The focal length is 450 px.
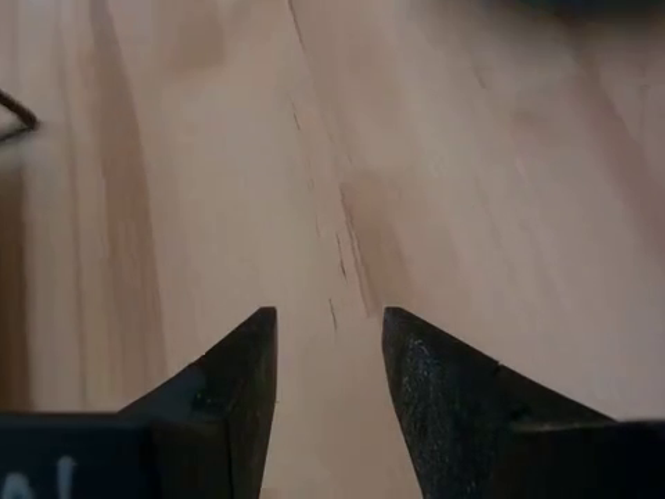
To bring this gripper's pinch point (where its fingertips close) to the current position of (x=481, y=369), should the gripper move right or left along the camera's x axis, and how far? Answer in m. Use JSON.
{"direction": "right", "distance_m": 0.023}

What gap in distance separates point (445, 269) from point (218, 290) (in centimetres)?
11.5

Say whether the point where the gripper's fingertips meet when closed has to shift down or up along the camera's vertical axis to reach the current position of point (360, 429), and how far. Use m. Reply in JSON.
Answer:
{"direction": "down", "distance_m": 0.061}

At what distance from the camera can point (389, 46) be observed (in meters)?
0.259

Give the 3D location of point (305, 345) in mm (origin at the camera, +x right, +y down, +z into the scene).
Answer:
(-14, 47, 218)

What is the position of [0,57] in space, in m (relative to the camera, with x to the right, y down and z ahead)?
(-0.242, -0.140, 0.306)

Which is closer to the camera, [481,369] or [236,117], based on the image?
[481,369]

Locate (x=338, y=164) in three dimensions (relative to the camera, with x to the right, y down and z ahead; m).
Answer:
(0.003, -0.046, 0.243)

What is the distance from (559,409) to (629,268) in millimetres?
177

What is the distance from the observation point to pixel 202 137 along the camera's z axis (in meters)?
0.260

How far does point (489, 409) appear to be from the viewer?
0.063 meters

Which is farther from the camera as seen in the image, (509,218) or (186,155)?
(186,155)

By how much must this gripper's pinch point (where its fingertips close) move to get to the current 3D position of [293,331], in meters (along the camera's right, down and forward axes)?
(-0.021, 0.021, 0.111)

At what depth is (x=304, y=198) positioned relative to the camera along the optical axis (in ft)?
0.786

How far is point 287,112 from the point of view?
256 mm

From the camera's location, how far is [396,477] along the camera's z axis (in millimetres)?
197

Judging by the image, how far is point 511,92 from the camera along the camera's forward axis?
9.45 inches

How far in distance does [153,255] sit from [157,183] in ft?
0.145

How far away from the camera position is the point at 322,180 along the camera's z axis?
24.1 cm

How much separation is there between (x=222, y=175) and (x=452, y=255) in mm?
132

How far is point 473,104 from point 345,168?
0.074m

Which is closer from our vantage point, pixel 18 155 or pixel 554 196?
pixel 554 196

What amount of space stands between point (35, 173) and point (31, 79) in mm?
77

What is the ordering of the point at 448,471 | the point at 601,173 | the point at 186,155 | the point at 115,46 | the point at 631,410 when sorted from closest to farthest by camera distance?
the point at 448,471 < the point at 631,410 < the point at 601,173 < the point at 186,155 < the point at 115,46

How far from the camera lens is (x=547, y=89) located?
23.7 cm

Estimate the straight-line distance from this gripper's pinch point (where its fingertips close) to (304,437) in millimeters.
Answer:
118

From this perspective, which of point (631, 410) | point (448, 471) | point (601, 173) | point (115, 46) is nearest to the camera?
point (448, 471)
